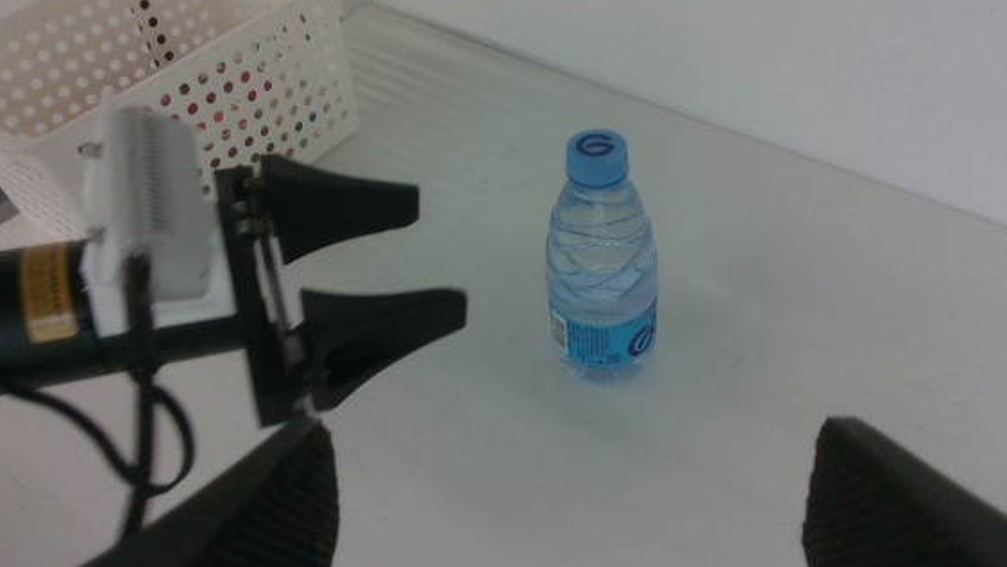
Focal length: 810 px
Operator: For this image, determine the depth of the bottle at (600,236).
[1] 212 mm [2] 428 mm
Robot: 2
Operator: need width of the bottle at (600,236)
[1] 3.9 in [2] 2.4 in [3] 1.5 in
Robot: 2
